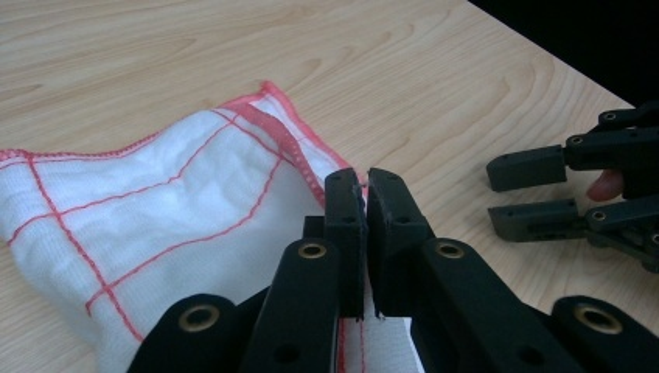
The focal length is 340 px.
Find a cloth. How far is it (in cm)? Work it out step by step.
Location: (156, 221)
Edges: (30, 281), (301, 119)
Size in the image = √((301 - 30)² + (281 - 119)²) = 316 px
Physical size ≈ 15.0 cm
Depth = focal length · physical size / size in the image = 340 · 15.0 / 316 = 16.1 cm
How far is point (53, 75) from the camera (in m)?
0.202
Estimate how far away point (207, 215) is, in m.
0.166
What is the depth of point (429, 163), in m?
0.217
